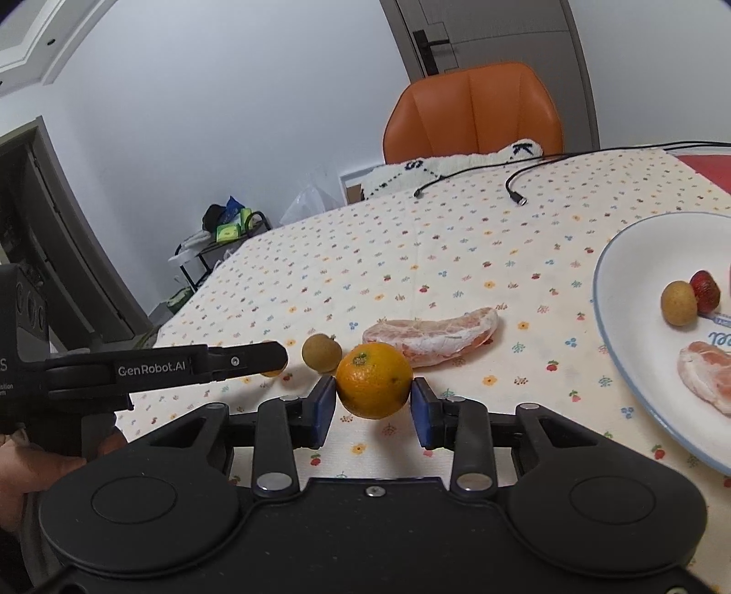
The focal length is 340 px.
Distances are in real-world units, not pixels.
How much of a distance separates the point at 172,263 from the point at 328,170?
43.92 inches

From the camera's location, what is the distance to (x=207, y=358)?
0.142 meters

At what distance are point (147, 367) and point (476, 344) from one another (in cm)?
17.1

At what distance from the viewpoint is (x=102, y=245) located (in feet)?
6.869

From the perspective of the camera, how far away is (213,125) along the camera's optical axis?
1552mm

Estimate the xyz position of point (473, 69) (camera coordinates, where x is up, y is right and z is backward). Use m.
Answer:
(0.624, 0.260, -0.736)

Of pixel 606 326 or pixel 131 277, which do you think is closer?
pixel 606 326

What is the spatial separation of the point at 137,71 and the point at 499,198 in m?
2.259

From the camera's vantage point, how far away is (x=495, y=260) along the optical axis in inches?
10.46

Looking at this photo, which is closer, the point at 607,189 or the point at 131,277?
the point at 607,189

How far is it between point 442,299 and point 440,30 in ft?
5.049

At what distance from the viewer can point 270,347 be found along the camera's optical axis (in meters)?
0.174

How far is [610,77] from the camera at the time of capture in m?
0.948

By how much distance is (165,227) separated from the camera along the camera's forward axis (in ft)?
6.511

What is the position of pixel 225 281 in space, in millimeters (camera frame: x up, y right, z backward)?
(29, -209, -441)

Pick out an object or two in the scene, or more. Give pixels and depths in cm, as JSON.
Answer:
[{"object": "white plate", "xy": [631, 320], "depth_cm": 14.8}, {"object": "brown round fruit", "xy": [321, 352], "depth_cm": 21.8}, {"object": "peeled pomelo segment", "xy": [430, 338], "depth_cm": 19.2}]

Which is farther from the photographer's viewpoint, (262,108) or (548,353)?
(262,108)

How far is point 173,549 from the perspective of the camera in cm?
3.4
